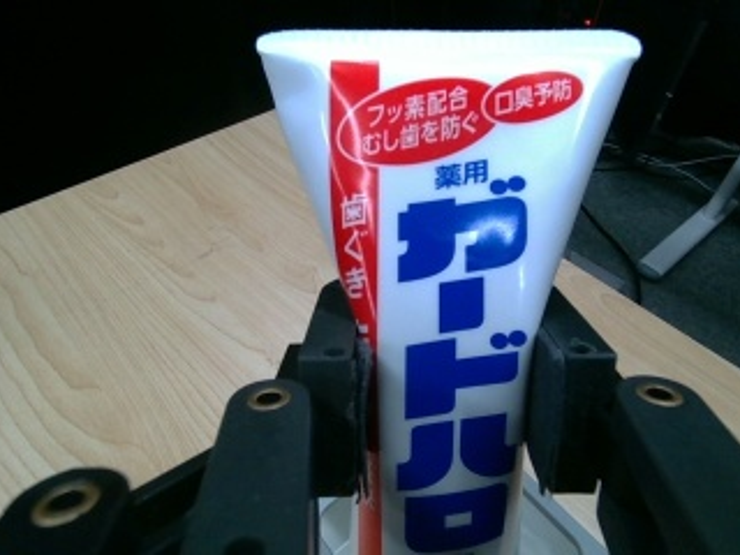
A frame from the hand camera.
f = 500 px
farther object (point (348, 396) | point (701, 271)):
point (701, 271)
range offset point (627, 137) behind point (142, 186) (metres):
1.271
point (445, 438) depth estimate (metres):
0.083
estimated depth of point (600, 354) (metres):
0.071
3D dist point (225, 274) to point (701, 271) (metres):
1.391
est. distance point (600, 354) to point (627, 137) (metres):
1.967
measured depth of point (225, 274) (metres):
0.405
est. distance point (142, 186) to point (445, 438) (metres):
0.467
